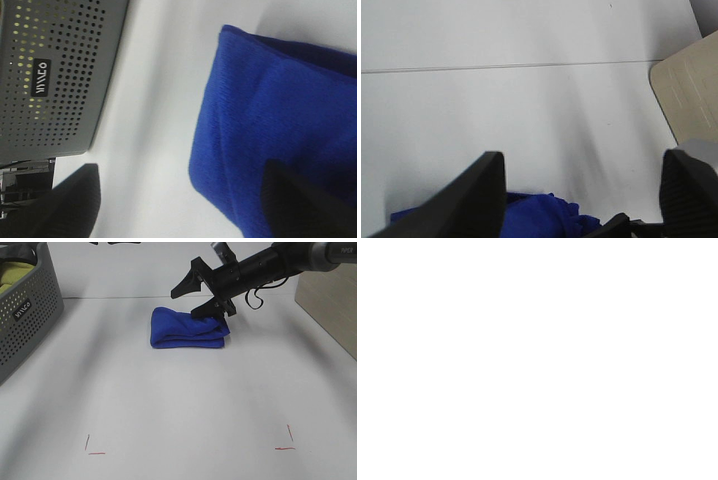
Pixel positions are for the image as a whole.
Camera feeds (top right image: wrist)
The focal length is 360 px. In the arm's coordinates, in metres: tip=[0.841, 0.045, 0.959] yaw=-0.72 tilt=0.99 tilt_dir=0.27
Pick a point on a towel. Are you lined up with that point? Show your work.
Towel: at (536, 223)
Where the gripper would land if it went straight down: (381, 211)
Error right in the picture: about 0.113 m
Error up in the picture: about -0.006 m
Picture right, in the arm's axes = (cos(yaw), sin(yaw)) = (cos(-0.72), sin(-0.72)) = (0.752, -0.659)
Picture up, in the arm's axes = (-sin(yaw), cos(yaw)) = (0.659, 0.752)
Move = error right * picture right + error up * picture up = 0.113 * (0.752, -0.659) + (-0.006) * (0.659, 0.752) = (0.081, -0.079) m
New position = tip + move = (0.841, 0.045) + (0.081, -0.079) = (0.922, -0.034) m
Distance to move = sqrt(0.081^2 + (-0.079)^2) = 0.113 m
Lined up (within 0.02 m)? 0.113 >= 0.02, so no
